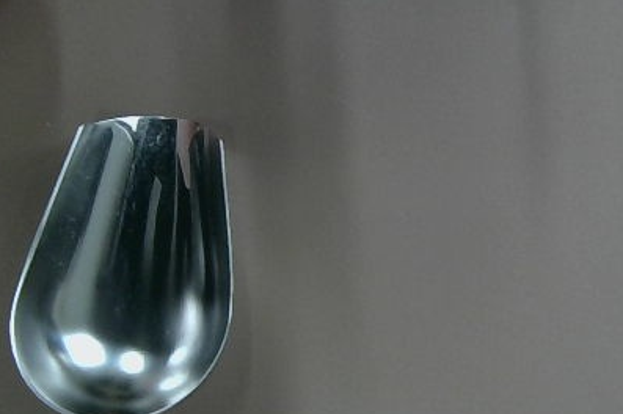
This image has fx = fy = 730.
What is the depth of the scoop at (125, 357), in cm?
32.3
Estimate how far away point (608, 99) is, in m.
0.369
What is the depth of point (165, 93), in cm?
36.5
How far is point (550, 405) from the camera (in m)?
0.362
